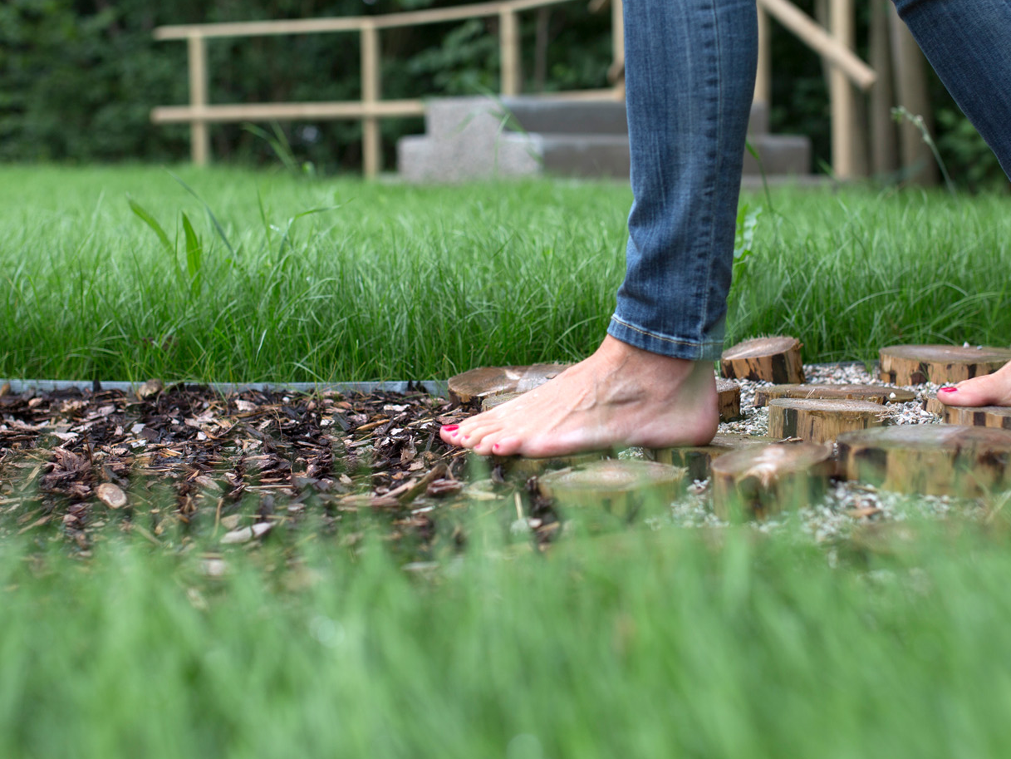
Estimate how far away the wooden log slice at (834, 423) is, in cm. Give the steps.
Edge pixels: (768, 419), (883, 422)
Physical size ≈ 12.4 cm
Apparent size = √((883 − 768)² + (422 − 419)²) = 115 px
Focal length ≈ 1130 px
Distance = focal length × physical size ÷ apparent size = 1130 × 12.4 ÷ 115 = 121.8 cm
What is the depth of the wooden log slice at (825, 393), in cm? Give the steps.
Edge pixels: (755, 396), (913, 391)
Physical size ≈ 19.7 cm
Apparent size = √((913 − 755)² + (396 − 391)²) = 158 px
Distance = focal length × physical size ÷ apparent size = 1130 × 19.7 ÷ 158 = 140.9 cm
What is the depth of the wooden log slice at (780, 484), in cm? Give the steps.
Edge pixels: (711, 479), (835, 470)
Physical size ≈ 10.9 cm
Apparent size = √((835 − 711)² + (479 − 470)²) = 124 px
Distance = focal length × physical size ÷ apparent size = 1130 × 10.9 ÷ 124 = 99.3 cm
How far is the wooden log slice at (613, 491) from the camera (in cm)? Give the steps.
Edge pixels: (539, 489), (689, 482)
Physical size ≈ 13.5 cm
Apparent size = √((689 − 539)² + (489 − 482)²) = 150 px
Distance = focal length × physical size ÷ apparent size = 1130 × 13.5 ÷ 150 = 101.7 cm
